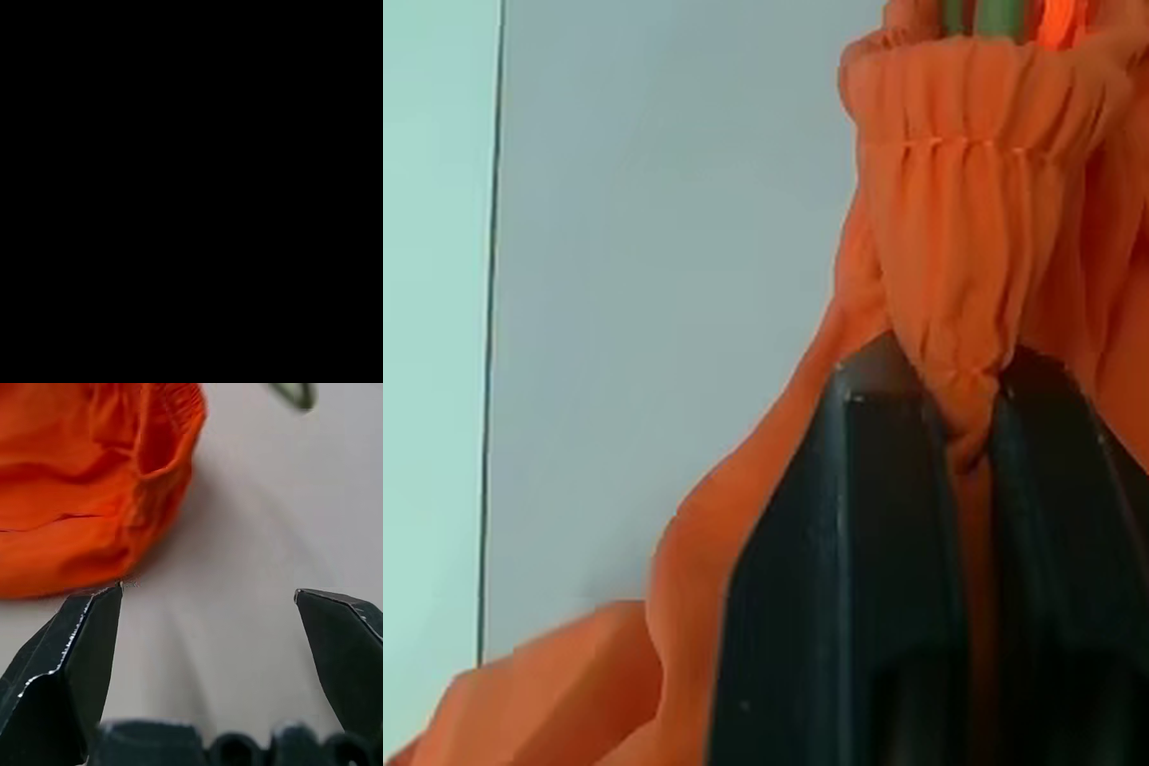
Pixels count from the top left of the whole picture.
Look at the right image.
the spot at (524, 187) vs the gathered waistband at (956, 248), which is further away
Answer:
The spot at (524, 187), by depth.
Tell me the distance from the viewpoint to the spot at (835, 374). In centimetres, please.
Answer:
I'd estimate 7.8 cm.
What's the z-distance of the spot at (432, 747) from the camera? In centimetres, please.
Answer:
The camera is 23.3 cm from the spot at (432, 747).
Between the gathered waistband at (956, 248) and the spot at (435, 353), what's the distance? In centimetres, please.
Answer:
Looks like 27.7 cm.
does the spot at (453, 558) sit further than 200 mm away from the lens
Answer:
Yep.
